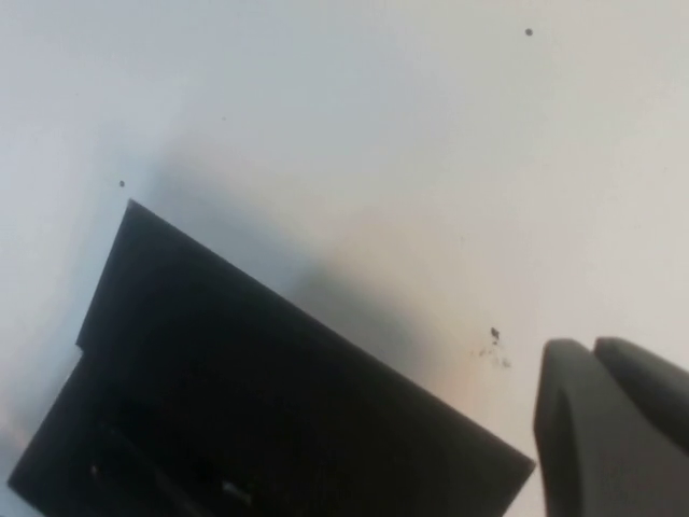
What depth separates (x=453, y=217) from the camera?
26.9 centimetres

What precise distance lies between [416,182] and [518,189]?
0.041 metres

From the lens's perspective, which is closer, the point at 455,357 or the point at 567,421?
the point at 567,421

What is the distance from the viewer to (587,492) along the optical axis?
71 mm

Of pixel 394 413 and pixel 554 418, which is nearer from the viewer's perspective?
pixel 554 418

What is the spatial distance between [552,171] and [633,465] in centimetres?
20.0

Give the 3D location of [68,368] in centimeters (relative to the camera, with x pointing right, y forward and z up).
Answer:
(-12.3, 30.1, -4.8)

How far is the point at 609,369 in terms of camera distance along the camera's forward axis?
0.102 m

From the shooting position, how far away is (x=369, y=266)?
275mm

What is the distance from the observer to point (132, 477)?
0.882 ft

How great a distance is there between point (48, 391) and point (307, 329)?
0.451 ft

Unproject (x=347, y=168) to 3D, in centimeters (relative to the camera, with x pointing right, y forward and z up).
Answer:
(0.5, 27.8, 4.2)

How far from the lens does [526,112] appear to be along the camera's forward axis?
0.263m

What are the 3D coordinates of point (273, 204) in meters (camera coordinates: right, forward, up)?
(-0.027, 0.284, 0.027)

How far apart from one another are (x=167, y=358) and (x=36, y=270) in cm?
8.7

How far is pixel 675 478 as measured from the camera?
0.073 metres

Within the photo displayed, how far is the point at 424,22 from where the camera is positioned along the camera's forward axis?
277 mm

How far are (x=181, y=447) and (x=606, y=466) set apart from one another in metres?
0.215

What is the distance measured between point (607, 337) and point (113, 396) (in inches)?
7.69

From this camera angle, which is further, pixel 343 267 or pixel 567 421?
pixel 343 267

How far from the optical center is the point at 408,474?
0.767 ft
